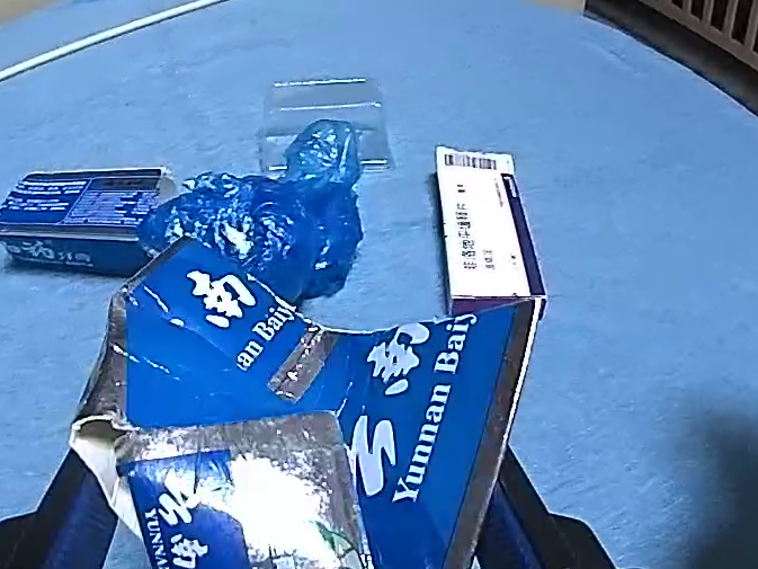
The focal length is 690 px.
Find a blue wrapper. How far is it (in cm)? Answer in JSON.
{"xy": [288, 232], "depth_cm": 28.9}
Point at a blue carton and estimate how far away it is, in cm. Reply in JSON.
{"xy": [63, 218], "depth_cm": 32.9}
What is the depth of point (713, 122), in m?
0.459
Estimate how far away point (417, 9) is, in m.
0.650
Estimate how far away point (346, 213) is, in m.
0.329
